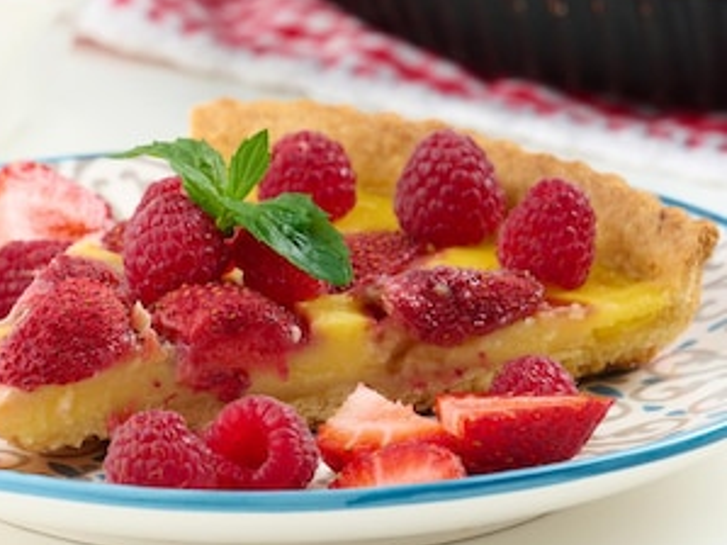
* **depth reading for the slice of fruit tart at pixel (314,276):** 28.8 inches
